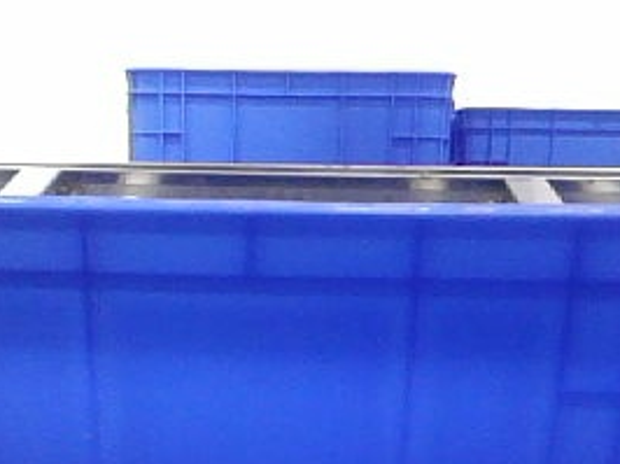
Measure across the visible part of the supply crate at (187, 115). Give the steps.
Physical size ≈ 41.8 cm
Edges: (131, 115), (450, 119)
Size in pixels = √((450 - 131)² + (119 - 115)²) = 319 px
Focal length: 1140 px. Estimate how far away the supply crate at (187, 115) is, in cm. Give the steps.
Depth = focal length · physical size / size in pixels = 1140 · 41.8 / 319 = 149.4 cm
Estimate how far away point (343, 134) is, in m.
1.503
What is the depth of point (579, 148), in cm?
180.3
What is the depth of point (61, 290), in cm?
48.7
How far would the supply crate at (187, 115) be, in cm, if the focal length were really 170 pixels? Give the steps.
Depth = focal length · physical size / size in pixels = 170 · 41.8 / 319 = 22.3 cm
